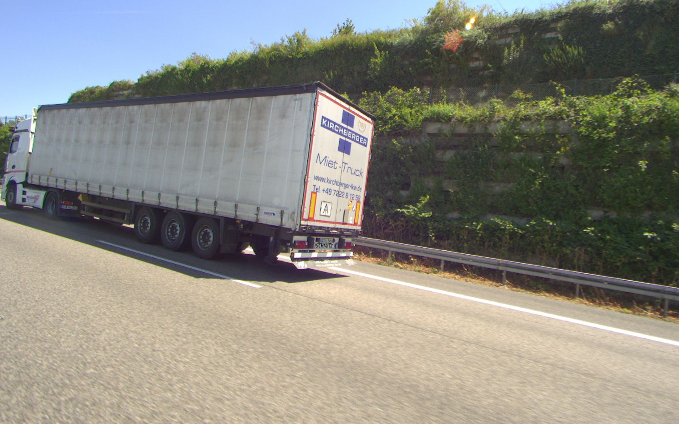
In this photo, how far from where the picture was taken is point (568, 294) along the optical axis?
40.5ft

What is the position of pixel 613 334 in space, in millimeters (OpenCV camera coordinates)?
(5090, 2188, 6933)

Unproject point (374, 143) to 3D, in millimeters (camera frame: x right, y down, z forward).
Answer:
(777, -1443, 8469)

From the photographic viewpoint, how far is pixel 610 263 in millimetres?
12111

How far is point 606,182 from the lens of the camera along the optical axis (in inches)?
511

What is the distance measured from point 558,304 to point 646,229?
4.88 metres

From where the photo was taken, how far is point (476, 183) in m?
15.6

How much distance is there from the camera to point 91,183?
12.6 meters

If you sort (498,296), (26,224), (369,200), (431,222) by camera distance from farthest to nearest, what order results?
(431,222) > (26,224) > (498,296) > (369,200)

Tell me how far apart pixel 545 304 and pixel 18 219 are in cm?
1652

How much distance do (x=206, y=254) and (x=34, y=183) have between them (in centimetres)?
1010

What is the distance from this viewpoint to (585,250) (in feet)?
42.1

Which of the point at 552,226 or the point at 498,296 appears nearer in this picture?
the point at 498,296

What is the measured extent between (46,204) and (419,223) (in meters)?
13.9

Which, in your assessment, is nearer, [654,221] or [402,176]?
[654,221]

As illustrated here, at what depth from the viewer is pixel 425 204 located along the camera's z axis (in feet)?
54.1

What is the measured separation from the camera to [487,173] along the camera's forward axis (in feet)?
50.8

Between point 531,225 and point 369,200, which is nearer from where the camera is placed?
point 369,200

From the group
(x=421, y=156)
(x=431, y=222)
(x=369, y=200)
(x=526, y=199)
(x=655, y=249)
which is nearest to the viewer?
(x=369, y=200)

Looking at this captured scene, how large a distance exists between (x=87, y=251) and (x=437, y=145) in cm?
1334

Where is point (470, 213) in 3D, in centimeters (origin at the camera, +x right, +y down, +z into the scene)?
(526, 4, 1526)

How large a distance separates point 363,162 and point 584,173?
998 cm

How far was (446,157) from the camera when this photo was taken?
16.5 metres
